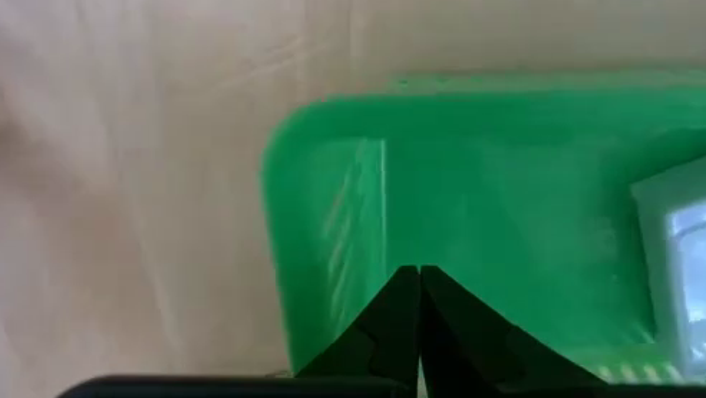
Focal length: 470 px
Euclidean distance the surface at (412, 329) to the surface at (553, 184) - 6.8 cm
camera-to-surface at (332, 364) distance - 6.2 cm
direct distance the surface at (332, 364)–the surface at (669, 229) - 9.7 cm
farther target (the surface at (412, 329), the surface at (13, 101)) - the surface at (13, 101)
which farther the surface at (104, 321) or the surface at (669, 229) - the surface at (104, 321)
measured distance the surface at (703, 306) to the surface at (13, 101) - 18.1 cm
